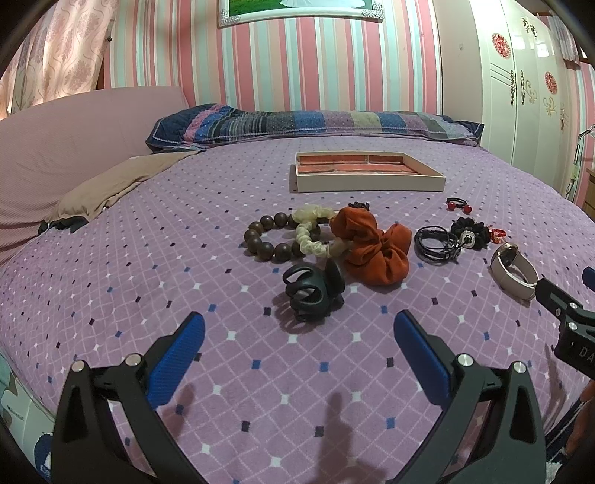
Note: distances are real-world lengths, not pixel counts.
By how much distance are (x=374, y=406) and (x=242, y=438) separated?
0.314 feet

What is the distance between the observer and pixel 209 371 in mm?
153

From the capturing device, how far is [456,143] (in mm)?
1129

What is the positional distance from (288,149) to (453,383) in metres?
0.93

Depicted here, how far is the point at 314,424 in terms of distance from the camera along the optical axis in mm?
121

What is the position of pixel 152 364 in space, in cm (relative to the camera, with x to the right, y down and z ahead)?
(-5.3, 4.4, 6.3)

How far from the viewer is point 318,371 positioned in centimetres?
15.5

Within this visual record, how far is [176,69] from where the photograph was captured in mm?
1391

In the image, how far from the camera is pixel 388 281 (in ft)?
0.67

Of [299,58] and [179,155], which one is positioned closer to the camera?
[179,155]

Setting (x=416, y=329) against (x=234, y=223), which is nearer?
(x=416, y=329)

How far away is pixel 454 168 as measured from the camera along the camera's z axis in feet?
1.99

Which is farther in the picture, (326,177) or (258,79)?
(258,79)

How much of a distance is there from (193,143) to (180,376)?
1.42 metres

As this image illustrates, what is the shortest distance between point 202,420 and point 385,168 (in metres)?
0.64

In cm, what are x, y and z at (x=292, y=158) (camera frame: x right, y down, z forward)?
(-1.6, -27.7, 71.0)

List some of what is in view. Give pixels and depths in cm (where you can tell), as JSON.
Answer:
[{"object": "striped pillow", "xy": [316, 125], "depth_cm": 113.9}, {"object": "brown bead bracelet", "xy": [268, 238]}, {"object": "orange scrunchie", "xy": [376, 246], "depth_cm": 20.7}, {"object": "tan cloth", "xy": [112, 182], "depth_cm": 60.6}, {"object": "cream scrunchie", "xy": [312, 235], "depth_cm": 26.6}]

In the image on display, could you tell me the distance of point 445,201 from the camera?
0.39 metres
